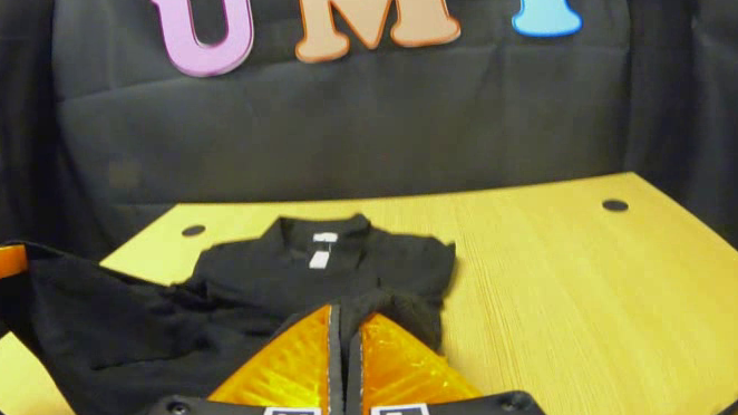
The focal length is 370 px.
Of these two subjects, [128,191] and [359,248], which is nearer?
[359,248]

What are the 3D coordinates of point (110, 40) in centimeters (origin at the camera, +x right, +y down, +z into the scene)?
(-64.3, -46.7, 66.2)

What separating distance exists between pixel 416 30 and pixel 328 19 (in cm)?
18.1

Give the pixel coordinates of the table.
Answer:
(610,300)

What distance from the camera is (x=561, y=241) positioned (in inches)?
21.63

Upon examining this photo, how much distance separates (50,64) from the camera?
67.7 cm

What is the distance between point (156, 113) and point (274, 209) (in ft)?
1.321

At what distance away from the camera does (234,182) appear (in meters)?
0.833

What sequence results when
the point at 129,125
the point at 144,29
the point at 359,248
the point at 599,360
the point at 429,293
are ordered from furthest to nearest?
the point at 129,125 → the point at 144,29 → the point at 359,248 → the point at 429,293 → the point at 599,360

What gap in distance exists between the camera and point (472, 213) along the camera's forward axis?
2.266 ft

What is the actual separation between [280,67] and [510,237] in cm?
58.6

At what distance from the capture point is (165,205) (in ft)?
2.861

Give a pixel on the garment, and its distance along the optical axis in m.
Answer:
[297, 278], 0.504 m

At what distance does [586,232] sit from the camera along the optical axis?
56.1 cm

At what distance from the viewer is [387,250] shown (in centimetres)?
56.5

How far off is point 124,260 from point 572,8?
1083 millimetres

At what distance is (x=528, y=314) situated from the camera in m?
0.404

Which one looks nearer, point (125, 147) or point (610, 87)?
point (610, 87)

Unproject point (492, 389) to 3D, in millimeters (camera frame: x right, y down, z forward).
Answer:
(123, 202, 301)
